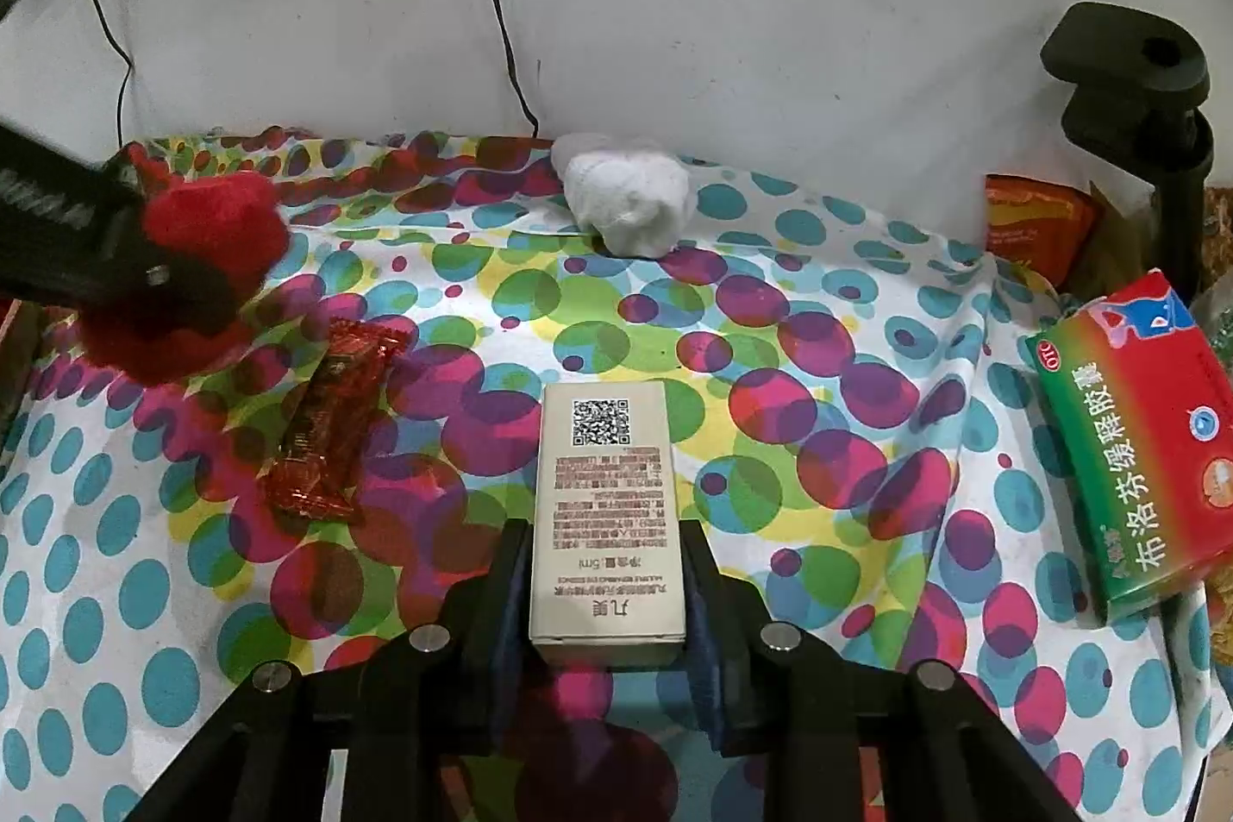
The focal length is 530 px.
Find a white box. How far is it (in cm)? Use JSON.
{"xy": [605, 558], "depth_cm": 9.8}
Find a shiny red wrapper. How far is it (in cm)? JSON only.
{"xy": [308, 480], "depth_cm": 12.8}
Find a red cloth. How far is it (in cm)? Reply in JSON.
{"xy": [227, 220], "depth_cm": 11.7}
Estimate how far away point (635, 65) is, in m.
0.220
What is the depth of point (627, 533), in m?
0.101
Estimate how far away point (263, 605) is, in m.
0.116
